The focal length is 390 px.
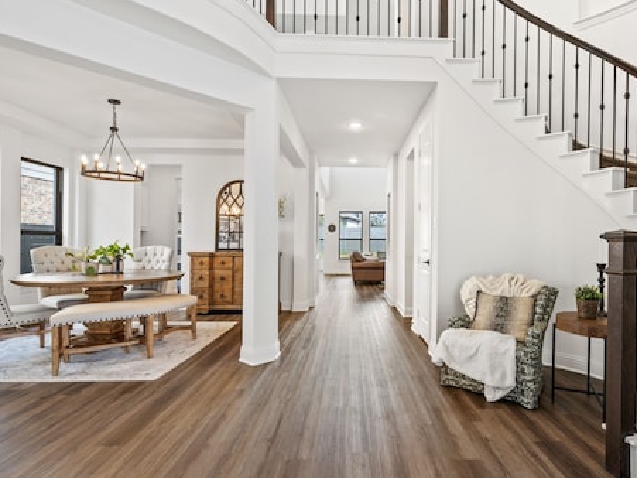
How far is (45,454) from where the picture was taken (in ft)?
7.13

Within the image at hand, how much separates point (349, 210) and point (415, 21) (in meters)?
8.97

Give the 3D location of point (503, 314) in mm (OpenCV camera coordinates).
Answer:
(1445, 585, 2896)

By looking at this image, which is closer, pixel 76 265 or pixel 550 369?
pixel 550 369

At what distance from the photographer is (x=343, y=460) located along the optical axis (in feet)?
6.41

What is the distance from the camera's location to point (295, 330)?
4.94 meters

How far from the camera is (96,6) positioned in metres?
2.74

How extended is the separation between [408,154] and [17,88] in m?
4.76

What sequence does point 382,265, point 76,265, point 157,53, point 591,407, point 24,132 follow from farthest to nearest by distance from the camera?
point 382,265
point 24,132
point 76,265
point 157,53
point 591,407

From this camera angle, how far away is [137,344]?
13.6 ft

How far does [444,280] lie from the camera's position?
352 cm

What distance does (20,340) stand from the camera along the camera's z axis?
15.2 feet

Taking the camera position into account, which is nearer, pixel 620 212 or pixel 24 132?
pixel 620 212

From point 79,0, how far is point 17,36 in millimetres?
436

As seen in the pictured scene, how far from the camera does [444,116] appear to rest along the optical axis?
3578 mm

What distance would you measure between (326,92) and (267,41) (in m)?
0.75

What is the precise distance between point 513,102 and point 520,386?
96.4 inches

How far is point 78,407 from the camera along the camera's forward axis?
109 inches

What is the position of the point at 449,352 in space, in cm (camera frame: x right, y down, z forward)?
(98, 84, 279)

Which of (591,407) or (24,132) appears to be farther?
(24,132)

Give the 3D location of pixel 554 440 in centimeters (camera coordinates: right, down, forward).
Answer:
(131, 111, 202)

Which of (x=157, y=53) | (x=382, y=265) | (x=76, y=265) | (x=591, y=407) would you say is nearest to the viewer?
(x=591, y=407)

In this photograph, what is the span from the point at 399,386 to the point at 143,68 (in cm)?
302
